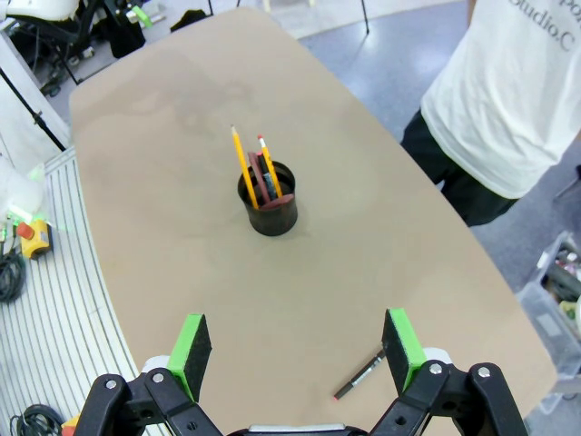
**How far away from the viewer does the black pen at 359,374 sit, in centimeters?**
The depth is 43.7cm.

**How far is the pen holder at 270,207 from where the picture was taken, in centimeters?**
The pen holder at 270,207 sits about 46.4cm away.

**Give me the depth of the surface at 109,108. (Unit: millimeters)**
Close to 691mm.

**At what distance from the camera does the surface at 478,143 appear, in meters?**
0.607m, roughly.

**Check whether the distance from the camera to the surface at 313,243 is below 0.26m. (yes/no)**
No.

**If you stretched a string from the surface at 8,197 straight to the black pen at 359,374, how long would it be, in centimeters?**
approx 90.4cm

